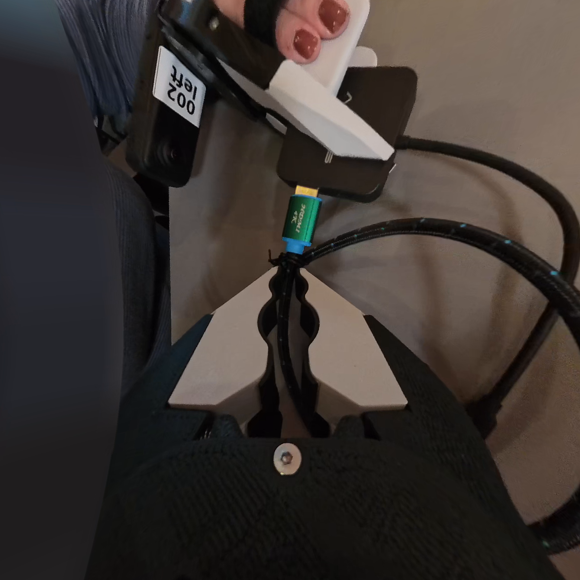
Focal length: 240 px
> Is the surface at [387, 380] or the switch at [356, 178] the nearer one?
Should be the surface at [387, 380].
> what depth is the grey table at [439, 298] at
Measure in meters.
It's about 0.128 m away.
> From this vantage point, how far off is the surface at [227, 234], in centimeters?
Maybe 21.8 cm.
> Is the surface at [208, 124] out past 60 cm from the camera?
No.
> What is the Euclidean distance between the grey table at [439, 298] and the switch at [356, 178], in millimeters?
Looks like 76 mm.
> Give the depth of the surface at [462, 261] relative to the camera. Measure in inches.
The depth is 5.0 in.
